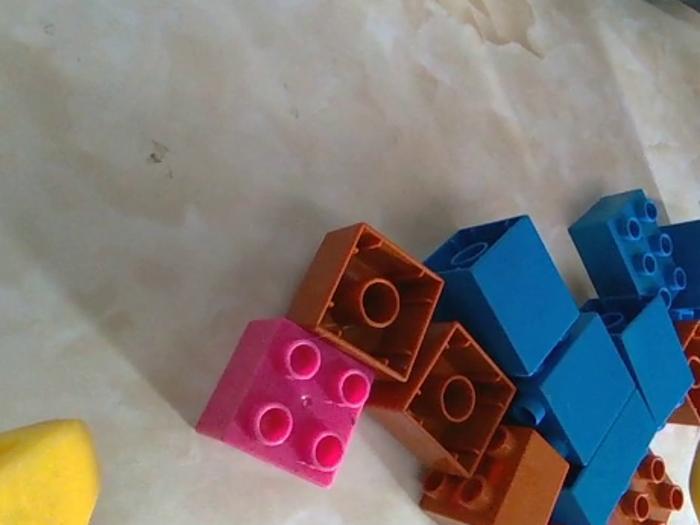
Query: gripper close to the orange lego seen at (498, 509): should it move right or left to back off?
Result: Left.
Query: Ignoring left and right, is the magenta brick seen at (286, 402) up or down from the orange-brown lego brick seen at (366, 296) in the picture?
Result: Down.
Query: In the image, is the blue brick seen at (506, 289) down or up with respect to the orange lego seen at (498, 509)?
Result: Up.
